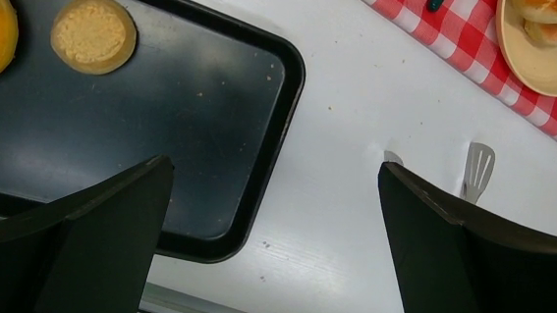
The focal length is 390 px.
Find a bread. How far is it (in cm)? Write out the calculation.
Location: (93, 33)
Edge pixels: (66, 64), (123, 7)
Span in pixels = √((123 - 66)² + (64 - 7)²) = 81 px
Physical span ≈ 6.7 cm
Distance = focal length × physical span / span in pixels = 390 × 6.7 / 81 = 32.3 cm
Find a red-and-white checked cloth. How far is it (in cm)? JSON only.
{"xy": [446, 31], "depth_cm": 43.0}
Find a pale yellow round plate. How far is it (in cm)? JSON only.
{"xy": [554, 71], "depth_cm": 47.7}
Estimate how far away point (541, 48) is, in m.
0.47
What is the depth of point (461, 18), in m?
0.44
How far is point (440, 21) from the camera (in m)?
0.43
